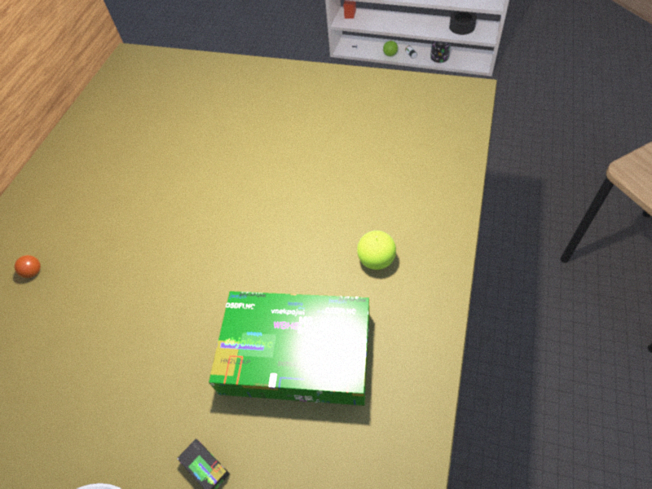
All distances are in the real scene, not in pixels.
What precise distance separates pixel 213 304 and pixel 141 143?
18.52 inches

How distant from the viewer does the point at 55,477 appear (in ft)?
2.48

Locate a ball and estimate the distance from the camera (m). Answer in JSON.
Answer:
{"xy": [27, 266], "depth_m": 0.934}

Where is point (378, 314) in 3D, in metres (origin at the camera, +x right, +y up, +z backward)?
(0.090, -0.119, -0.862)

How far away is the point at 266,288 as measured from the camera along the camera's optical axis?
909 mm

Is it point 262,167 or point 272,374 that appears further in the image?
point 262,167

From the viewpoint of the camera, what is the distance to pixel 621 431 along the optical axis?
56.43 inches

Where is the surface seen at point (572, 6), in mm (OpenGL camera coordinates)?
(1252, 1206, -2563)

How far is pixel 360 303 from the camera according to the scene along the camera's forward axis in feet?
2.65

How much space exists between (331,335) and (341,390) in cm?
8.8

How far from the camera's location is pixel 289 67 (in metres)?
1.26

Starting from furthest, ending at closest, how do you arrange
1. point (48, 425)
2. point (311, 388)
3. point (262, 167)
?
1. point (262, 167)
2. point (48, 425)
3. point (311, 388)

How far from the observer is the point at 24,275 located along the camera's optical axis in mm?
939

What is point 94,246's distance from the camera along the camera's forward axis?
0.99 meters

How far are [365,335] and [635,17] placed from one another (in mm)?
2562

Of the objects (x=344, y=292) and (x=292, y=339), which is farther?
(x=344, y=292)

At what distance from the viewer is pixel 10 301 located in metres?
0.94

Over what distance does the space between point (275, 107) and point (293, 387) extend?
2.270 feet
